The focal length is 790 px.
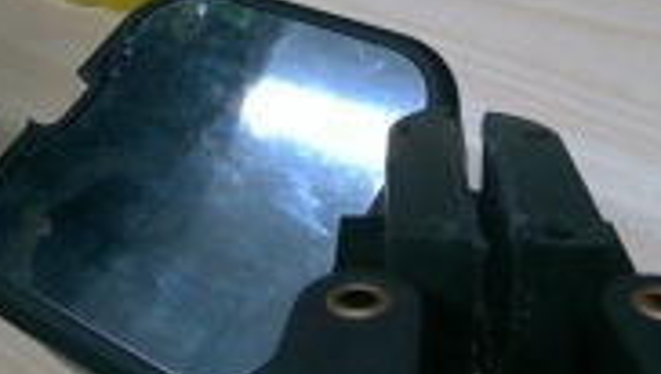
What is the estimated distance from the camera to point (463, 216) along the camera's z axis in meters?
0.079

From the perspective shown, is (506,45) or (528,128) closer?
(528,128)

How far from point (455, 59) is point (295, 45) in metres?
0.124

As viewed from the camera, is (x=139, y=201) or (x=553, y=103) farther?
(x=553, y=103)

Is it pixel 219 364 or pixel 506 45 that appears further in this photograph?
pixel 506 45

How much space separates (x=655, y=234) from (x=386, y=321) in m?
0.154

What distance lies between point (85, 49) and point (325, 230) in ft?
0.692

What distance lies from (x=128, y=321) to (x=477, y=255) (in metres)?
0.068

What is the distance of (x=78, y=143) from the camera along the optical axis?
0.442 feet

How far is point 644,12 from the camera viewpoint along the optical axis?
238 millimetres

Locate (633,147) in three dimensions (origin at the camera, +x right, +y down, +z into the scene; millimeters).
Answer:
(85, -11, 215)

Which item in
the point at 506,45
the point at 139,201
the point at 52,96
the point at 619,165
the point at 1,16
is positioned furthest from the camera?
the point at 1,16

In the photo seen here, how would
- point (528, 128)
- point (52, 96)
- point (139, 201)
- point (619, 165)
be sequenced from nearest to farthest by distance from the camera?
point (528, 128) → point (139, 201) → point (619, 165) → point (52, 96)

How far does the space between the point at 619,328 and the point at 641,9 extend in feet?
0.660

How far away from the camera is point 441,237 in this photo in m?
0.075

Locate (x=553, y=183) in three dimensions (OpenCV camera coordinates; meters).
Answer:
(0.024, 0.000, 0.085)

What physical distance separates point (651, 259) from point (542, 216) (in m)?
0.135

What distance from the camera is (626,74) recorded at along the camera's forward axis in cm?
22.8

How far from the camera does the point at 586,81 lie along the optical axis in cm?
23.0

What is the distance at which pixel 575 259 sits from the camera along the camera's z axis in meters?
0.074

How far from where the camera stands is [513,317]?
77 mm

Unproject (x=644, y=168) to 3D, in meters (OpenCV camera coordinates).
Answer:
(0.087, -0.005, 0.211)

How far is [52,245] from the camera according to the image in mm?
137
